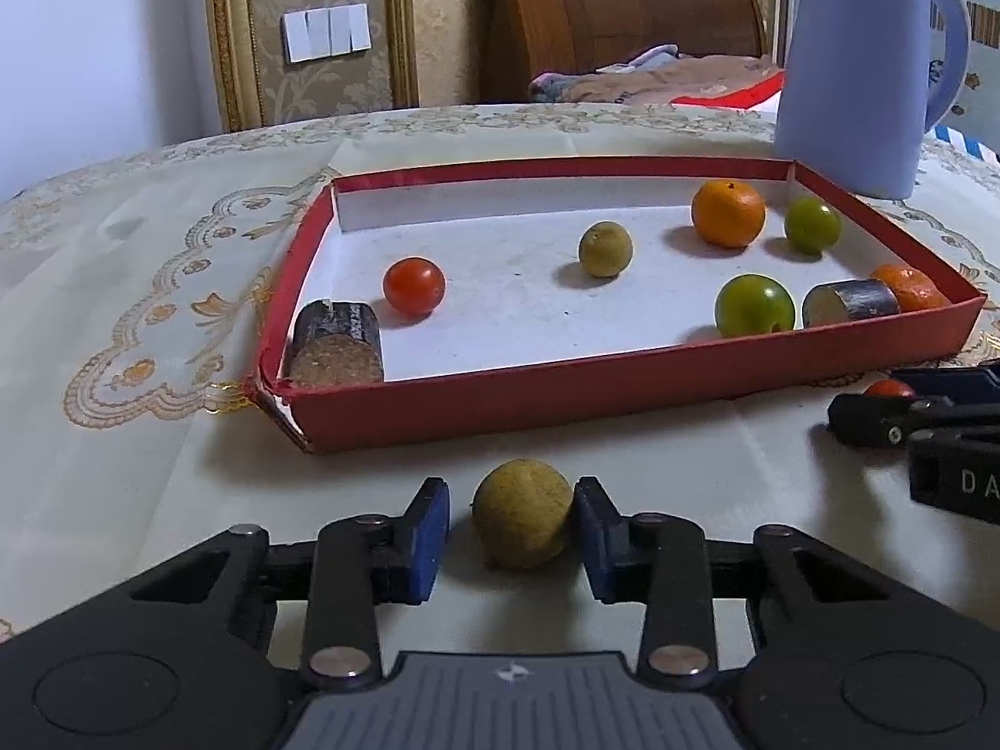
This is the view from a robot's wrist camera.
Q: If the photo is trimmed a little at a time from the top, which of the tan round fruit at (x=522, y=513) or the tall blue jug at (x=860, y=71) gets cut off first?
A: The tall blue jug.
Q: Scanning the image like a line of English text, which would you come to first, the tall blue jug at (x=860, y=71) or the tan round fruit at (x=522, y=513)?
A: The tan round fruit.
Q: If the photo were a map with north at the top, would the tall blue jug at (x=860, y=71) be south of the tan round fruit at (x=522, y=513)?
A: No.
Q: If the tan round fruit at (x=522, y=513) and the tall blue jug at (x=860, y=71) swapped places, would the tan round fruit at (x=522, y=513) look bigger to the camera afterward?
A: No.
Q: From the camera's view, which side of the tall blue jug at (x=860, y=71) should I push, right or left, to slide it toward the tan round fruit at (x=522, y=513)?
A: Right.
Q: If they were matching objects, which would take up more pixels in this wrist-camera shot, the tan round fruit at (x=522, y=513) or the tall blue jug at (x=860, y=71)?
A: The tan round fruit.
